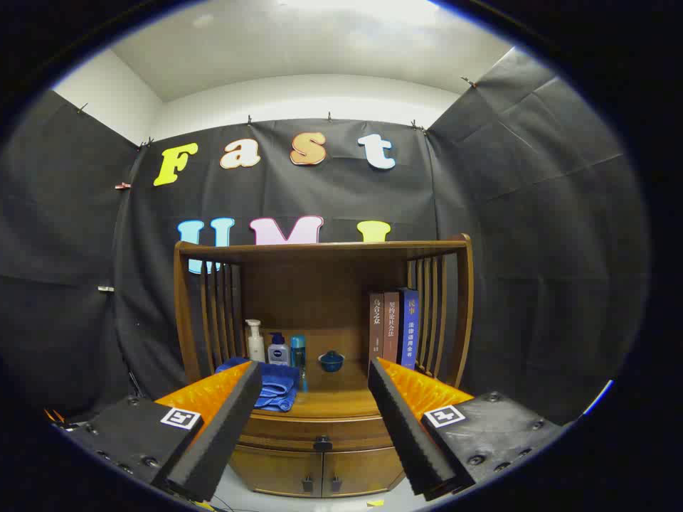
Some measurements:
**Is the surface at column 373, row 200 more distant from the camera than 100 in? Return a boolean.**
False

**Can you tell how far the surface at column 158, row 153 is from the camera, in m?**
Estimated at 1.046 m.

